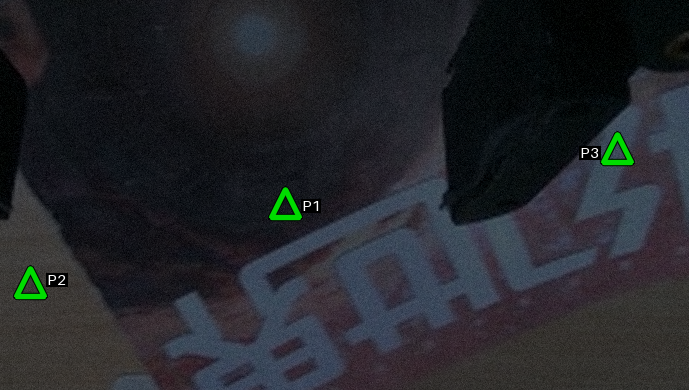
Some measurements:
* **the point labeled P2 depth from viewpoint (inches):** 7.8
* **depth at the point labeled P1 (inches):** 6.1
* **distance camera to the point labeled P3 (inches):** 6.0
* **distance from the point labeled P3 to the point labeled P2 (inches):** 6.9
